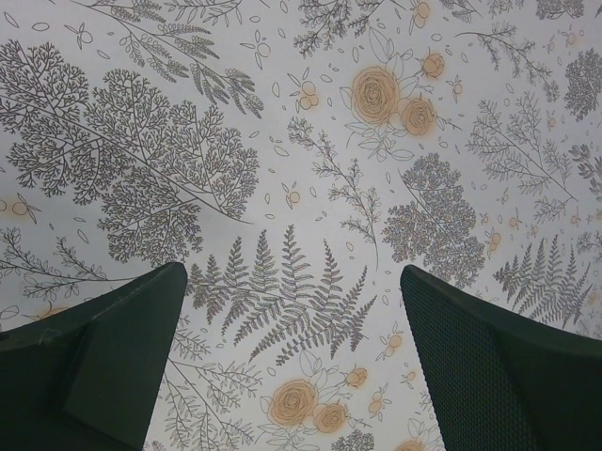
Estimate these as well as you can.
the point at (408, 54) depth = 264 mm.
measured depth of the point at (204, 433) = 260 mm.
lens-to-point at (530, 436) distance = 70 mm.
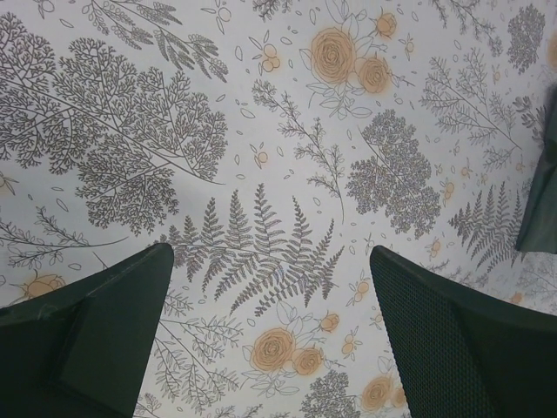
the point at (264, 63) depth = 232 mm.
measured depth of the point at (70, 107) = 191 mm.
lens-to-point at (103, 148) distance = 202 mm.
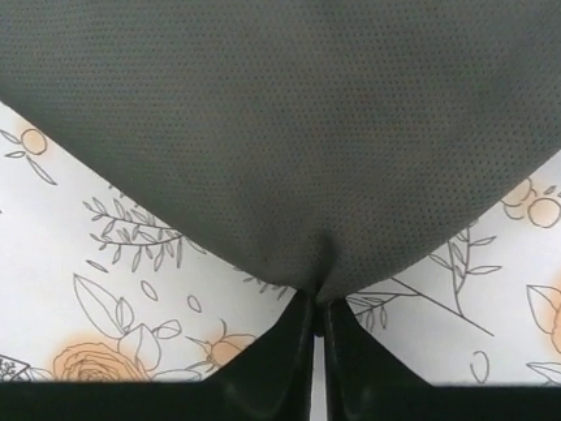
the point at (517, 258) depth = 133 mm.
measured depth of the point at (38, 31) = 139 mm.
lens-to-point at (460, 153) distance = 113 mm.
